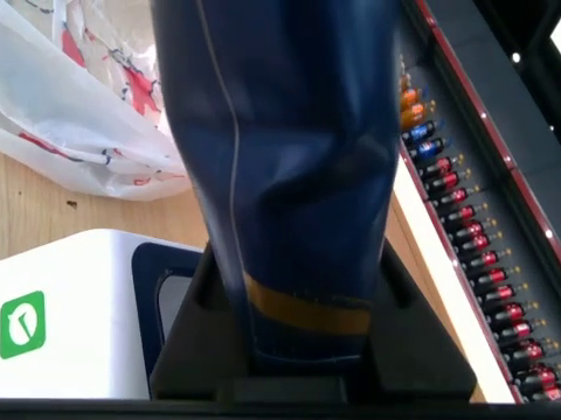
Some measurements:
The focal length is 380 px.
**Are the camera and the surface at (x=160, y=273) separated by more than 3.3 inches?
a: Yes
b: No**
a

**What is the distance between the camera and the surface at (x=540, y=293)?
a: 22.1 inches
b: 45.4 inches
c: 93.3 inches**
c

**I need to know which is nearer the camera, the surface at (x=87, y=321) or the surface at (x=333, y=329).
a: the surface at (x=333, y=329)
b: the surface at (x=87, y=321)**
a

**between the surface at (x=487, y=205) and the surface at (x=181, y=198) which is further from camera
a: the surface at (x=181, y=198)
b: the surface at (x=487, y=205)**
b

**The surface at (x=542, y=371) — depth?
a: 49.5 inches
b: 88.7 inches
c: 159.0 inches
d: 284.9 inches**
b

